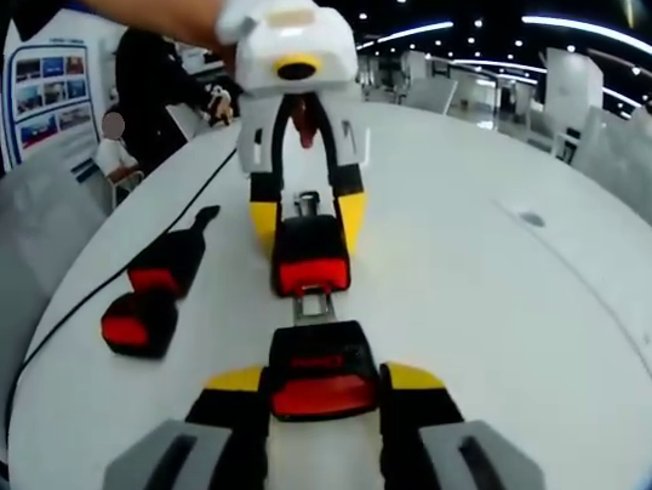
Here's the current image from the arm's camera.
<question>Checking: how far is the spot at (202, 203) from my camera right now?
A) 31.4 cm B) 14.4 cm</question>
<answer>A</answer>
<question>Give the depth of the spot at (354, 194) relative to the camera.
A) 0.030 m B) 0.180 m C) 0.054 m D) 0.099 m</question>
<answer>B</answer>
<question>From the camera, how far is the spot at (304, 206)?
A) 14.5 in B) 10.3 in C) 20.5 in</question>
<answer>B</answer>
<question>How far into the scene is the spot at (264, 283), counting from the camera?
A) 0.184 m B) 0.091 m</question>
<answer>A</answer>
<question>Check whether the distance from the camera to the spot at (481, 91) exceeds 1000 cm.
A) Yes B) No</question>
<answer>B</answer>
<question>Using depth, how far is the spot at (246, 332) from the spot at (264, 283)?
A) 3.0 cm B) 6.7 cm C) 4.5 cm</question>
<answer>C</answer>
